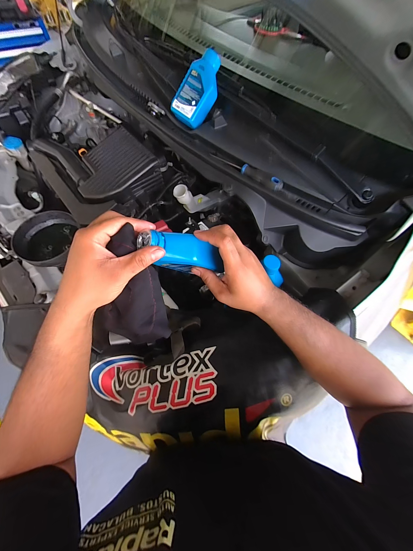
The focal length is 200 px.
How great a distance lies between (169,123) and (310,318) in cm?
58.2

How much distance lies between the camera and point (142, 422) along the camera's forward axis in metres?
0.385

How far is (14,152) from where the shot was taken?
0.780m

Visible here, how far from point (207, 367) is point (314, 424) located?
1385mm

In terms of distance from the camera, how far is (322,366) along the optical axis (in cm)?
30.0

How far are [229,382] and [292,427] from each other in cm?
138.6

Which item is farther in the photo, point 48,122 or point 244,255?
point 48,122

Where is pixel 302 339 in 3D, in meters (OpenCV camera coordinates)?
(0.139, 0.094, 0.298)

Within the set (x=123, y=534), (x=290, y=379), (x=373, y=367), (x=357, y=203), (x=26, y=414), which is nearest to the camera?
(x=123, y=534)

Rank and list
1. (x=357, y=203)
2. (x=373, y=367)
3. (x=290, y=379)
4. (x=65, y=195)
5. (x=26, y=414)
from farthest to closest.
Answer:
(x=65, y=195), (x=357, y=203), (x=290, y=379), (x=373, y=367), (x=26, y=414)

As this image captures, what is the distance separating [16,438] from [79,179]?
2.236ft

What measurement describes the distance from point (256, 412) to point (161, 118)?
0.709 meters

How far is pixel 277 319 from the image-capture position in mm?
299

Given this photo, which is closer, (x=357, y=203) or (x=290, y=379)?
(x=290, y=379)

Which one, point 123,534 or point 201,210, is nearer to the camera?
point 123,534

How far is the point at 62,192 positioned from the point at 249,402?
2.537 ft

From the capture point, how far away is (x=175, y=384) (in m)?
0.378

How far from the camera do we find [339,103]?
1.589 feet

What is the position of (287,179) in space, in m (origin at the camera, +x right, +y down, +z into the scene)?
(0.172, -0.204, 0.436)

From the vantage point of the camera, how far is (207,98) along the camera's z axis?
465 millimetres

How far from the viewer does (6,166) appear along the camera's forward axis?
0.739 metres

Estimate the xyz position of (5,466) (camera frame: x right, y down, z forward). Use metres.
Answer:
(-0.227, 0.217, 0.232)

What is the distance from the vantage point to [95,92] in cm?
87.6
